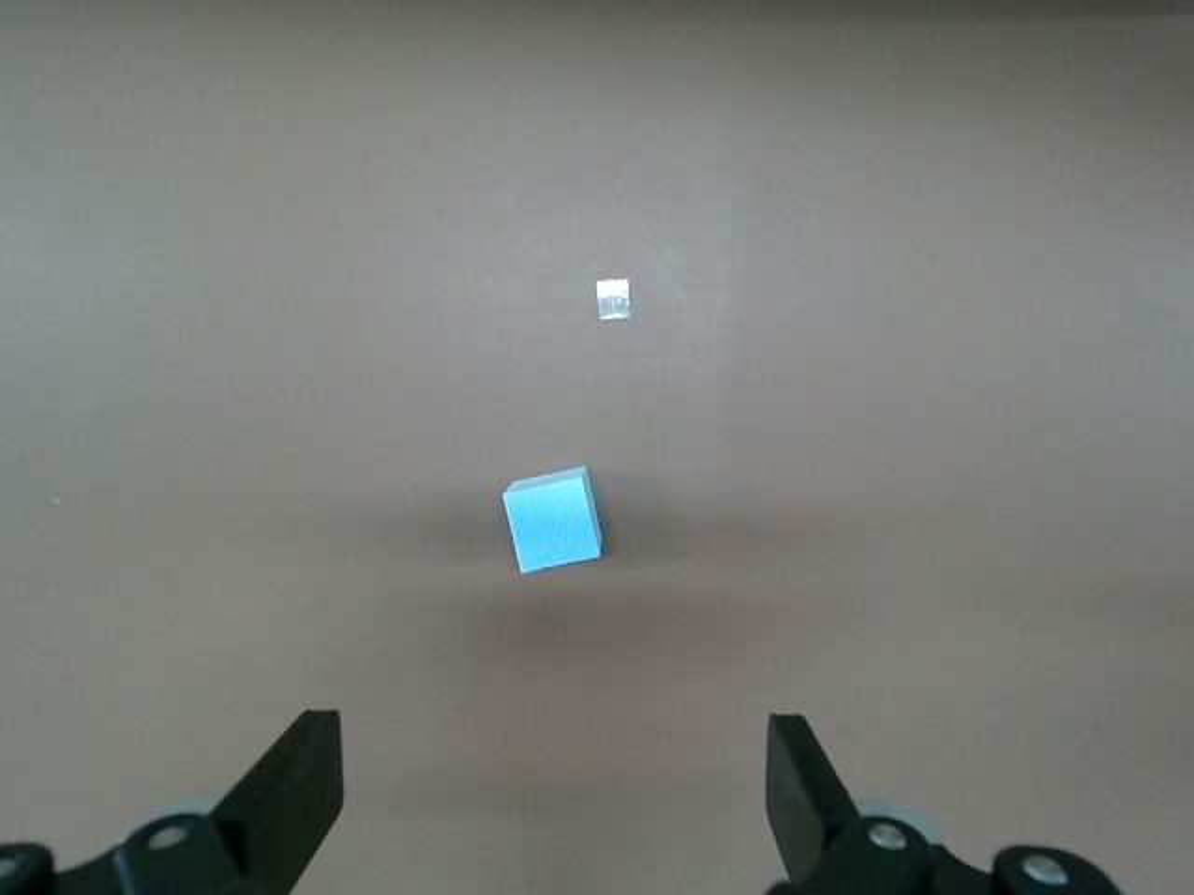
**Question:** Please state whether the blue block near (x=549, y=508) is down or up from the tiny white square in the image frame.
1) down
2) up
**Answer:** 1

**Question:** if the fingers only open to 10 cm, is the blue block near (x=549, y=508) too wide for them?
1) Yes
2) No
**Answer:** 2

